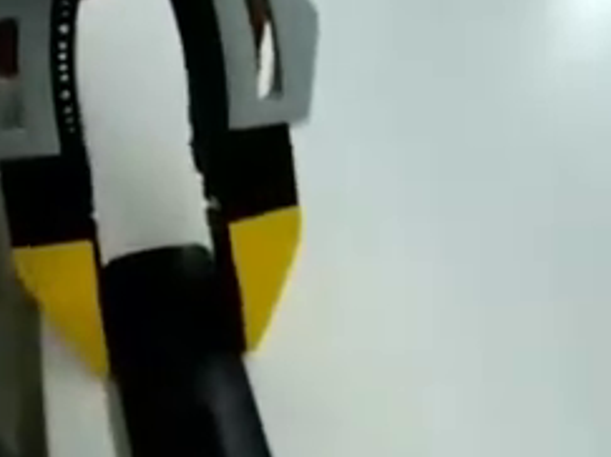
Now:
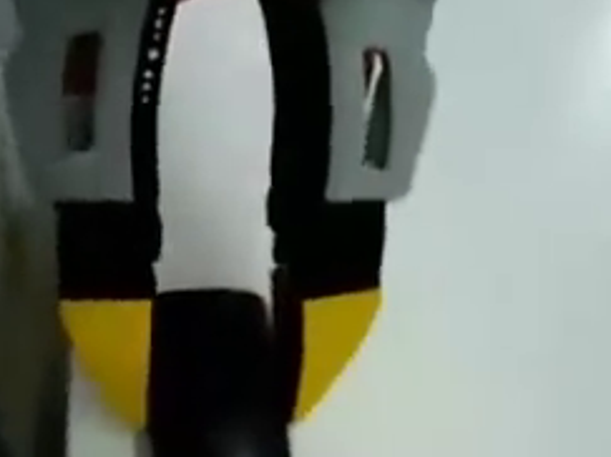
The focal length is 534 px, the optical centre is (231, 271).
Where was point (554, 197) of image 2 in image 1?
[496, 139]
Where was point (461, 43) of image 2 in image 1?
[389, 15]
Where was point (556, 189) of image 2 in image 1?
[498, 132]
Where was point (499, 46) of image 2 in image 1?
[428, 12]
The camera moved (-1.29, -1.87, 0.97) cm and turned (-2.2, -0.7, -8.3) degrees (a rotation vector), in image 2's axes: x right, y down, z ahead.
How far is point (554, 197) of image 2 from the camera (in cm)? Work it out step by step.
Same point in image 1: (496, 139)
Lens distortion: too large to triangulate
Estimated depth ≈ 22.4 cm
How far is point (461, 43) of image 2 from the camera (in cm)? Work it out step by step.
Same point in image 1: (389, 15)
Lens distortion: too large to triangulate
Estimated depth ≈ 28.5 cm
